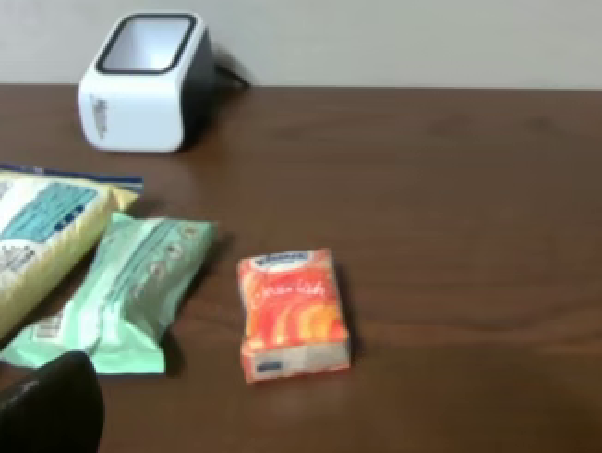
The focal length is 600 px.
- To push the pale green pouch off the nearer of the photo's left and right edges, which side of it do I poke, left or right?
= right
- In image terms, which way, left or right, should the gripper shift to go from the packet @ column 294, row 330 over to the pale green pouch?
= left
